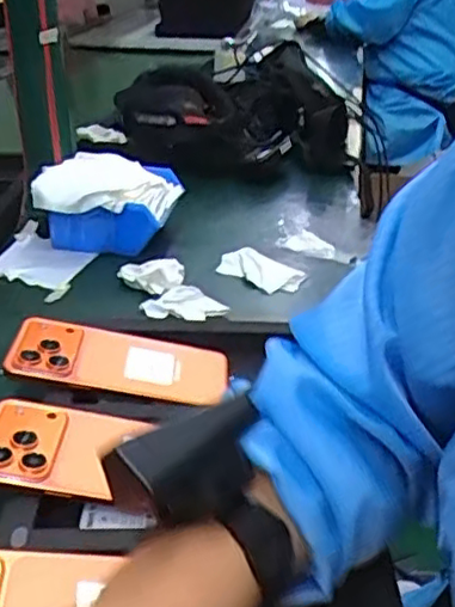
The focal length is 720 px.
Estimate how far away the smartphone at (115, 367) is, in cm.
56.5
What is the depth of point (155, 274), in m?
0.72
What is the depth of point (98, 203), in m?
0.78
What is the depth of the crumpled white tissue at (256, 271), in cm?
77.5
